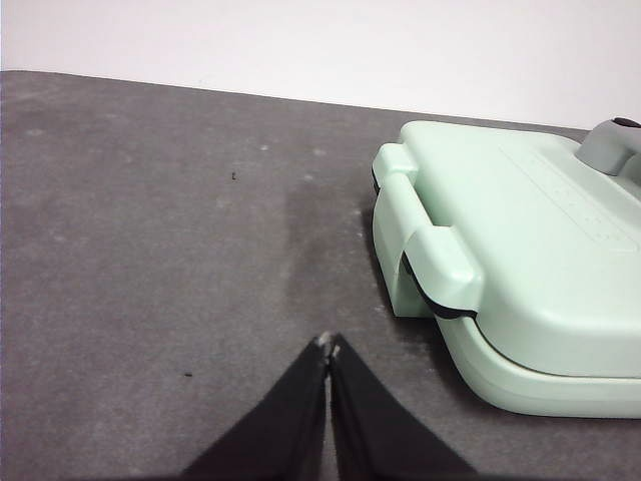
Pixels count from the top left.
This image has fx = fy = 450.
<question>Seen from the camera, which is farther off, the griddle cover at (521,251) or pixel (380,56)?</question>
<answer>pixel (380,56)</answer>
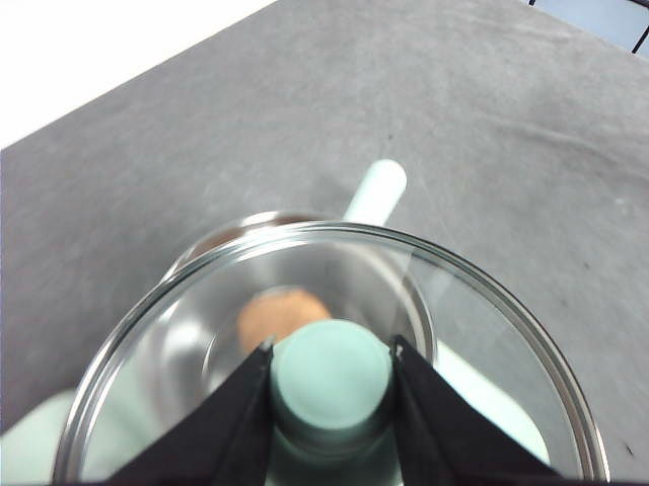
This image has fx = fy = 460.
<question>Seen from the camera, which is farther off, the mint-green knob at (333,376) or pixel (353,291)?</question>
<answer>pixel (353,291)</answer>
